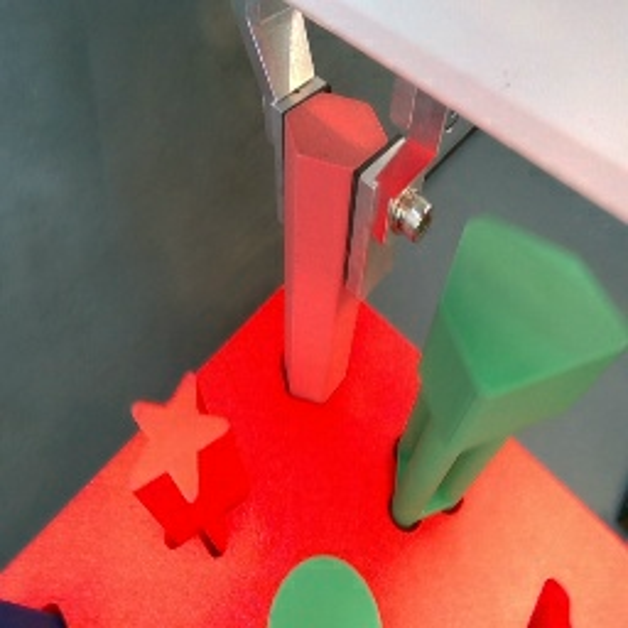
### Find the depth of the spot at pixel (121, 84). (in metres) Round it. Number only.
0.21

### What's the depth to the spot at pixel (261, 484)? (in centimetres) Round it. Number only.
18

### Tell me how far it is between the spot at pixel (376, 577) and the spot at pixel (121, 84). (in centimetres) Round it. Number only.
23

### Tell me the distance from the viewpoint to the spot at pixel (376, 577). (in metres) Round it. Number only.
0.16

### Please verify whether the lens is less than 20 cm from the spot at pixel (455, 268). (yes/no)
yes

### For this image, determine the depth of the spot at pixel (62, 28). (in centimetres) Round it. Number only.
20

